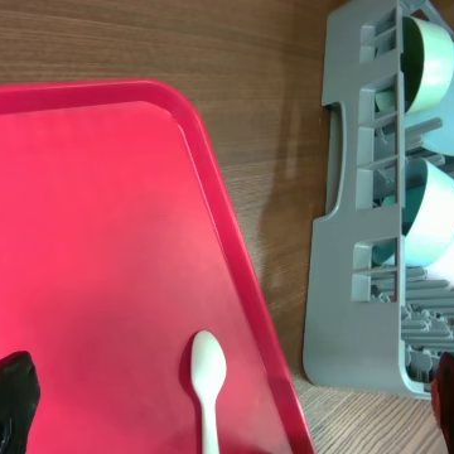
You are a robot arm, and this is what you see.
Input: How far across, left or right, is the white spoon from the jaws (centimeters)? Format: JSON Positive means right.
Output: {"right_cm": -2.4}
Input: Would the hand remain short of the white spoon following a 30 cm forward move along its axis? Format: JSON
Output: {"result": false}
